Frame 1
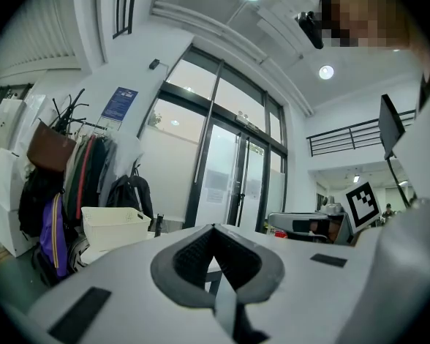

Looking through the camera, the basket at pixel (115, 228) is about 0.36 metres away.
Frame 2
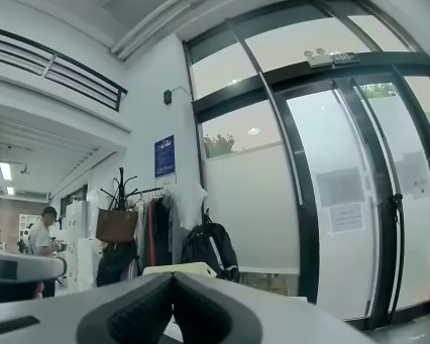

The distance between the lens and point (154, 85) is 2.07 metres.
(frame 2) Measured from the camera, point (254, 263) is 1.33 metres away.
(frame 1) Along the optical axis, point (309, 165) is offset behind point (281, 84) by 0.57 metres.
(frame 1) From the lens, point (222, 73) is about 2.15 metres away.
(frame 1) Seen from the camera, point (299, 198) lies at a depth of 2.68 metres.
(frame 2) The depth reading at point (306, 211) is 1.27 metres.
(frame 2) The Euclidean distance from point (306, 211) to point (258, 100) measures 1.27 metres.
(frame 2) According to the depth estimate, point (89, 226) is 1.50 metres from the camera.
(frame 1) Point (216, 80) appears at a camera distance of 1.96 metres.
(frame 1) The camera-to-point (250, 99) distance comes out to 2.52 metres.
